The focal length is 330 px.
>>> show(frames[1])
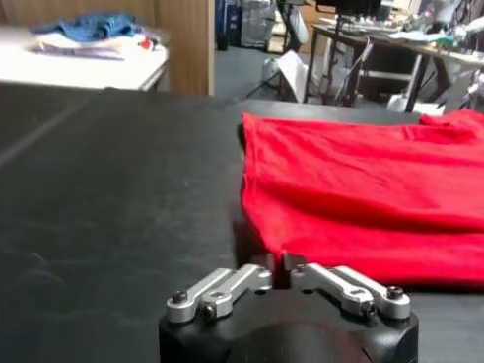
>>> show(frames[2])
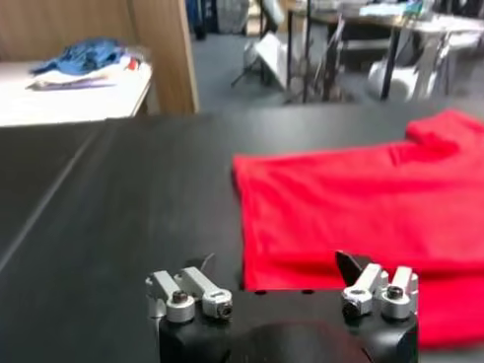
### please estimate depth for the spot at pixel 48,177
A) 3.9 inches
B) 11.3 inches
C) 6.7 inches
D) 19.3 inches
D

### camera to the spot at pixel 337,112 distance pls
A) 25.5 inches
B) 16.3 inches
A

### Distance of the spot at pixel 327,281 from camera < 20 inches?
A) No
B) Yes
B

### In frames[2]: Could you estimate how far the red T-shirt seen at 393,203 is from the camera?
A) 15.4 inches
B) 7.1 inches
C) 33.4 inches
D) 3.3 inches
A

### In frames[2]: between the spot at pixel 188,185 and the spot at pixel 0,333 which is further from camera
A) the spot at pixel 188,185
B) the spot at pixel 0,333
A

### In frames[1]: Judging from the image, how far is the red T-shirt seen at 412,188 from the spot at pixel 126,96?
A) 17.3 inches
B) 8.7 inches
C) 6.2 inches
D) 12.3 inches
A

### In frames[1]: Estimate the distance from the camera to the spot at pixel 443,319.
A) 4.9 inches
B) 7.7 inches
B

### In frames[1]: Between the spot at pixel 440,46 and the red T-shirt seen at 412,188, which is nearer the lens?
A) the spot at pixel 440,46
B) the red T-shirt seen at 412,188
B

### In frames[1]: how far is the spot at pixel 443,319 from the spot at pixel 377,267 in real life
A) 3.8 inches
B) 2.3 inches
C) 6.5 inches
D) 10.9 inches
B

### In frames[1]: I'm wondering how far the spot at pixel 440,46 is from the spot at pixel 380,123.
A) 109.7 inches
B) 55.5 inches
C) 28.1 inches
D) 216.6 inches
B

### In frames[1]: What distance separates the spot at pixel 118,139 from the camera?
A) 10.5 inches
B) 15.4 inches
B

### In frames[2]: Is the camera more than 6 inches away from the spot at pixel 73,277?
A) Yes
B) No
A

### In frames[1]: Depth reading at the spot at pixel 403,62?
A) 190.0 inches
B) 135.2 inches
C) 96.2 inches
B

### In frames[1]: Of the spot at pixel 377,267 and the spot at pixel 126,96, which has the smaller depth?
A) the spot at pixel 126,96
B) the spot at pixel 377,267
B

